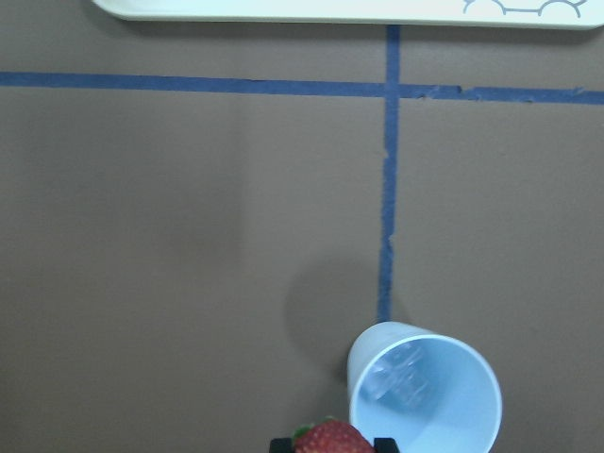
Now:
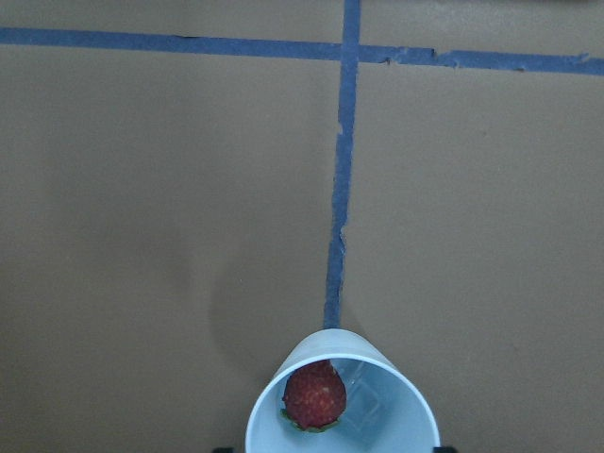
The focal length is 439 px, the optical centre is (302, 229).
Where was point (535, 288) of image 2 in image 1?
[549, 279]
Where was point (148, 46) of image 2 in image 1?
[222, 89]
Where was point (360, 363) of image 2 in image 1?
[412, 348]
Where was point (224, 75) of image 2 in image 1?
[287, 111]
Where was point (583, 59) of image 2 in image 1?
[578, 92]
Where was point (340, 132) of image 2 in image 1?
[386, 157]
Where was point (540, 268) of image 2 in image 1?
[552, 263]
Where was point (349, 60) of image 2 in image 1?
[392, 97]
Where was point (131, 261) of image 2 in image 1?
[213, 272]
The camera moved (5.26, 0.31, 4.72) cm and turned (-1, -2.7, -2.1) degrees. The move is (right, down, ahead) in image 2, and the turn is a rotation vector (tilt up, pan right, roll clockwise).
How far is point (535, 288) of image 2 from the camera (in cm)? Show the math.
Match in image 1: (549, 279)
Lens distortion: small
Without the rotation = (549, 279) rotated by (1, 2.7, 2.1) degrees = (575, 282)
Shift in x = 575 - 535 = 40 px
Pixels from centre = 575 - 302 = 273 px
Depth = (focal length * move right - pixels from centre * move ahead) / shift = (439 * 5.26 - 273 * 4.72) / 40 = (2309.14 - 1288.56) / 40 = 1020.58 / 40 = 25.5 cm
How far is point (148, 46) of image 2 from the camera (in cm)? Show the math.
Match in image 1: (222, 89)
Lens distortion: small
Without the rotation = (222, 89) rotated by (1, 2.7, 2.1) degrees = (248, 79)
Shift in x = 248 - 148 = 100 px
Pixels from centre = 248 - 302 = -54 px
Depth = (focal length * move right - pixels from centre * move ahead) / shift = (439 * 5.26 - (-54) * 4.72) / 100 = (2309.14 - (-254.88)) / 100 = 2564.02 / 100 = 25.6 cm
